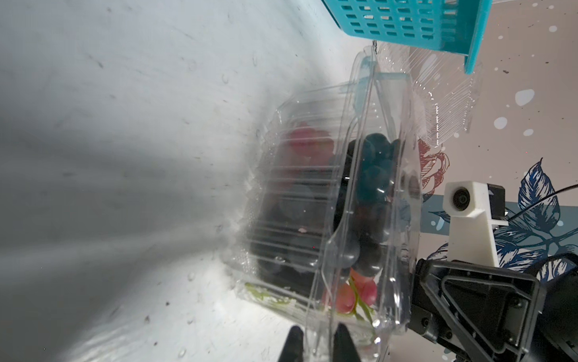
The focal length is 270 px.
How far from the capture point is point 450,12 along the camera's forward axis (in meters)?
0.154

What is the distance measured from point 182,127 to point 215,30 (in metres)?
0.041

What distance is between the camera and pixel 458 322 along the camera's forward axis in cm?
15.6

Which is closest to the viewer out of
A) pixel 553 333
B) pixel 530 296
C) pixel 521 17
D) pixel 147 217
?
pixel 147 217

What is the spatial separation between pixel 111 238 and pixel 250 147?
6.9 centimetres

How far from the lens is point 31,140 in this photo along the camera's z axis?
69 millimetres

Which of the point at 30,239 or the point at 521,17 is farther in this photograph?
the point at 521,17

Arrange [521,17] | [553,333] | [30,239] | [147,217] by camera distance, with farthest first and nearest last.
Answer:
[521,17] > [553,333] > [147,217] > [30,239]

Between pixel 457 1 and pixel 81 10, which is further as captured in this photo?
pixel 457 1

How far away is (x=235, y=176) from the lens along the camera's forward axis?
0.427 feet

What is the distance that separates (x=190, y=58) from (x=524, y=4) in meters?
0.735

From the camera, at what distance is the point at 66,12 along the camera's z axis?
0.073m

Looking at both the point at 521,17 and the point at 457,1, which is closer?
the point at 457,1

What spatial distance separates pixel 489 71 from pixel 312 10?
0.553 meters

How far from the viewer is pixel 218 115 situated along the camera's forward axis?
11.7cm

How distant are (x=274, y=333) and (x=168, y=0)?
170 mm

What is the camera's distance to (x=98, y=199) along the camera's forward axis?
0.082m

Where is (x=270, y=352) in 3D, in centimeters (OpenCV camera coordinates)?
(-1.1, 10.1, 16.9)

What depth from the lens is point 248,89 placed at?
0.132m

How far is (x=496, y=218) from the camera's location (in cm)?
22.8

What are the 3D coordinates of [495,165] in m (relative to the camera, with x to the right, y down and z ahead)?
(0.433, -0.031, 0.518)

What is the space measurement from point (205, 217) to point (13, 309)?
5.7 cm

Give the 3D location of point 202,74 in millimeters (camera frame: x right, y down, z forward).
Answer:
(-33, -39, 109)
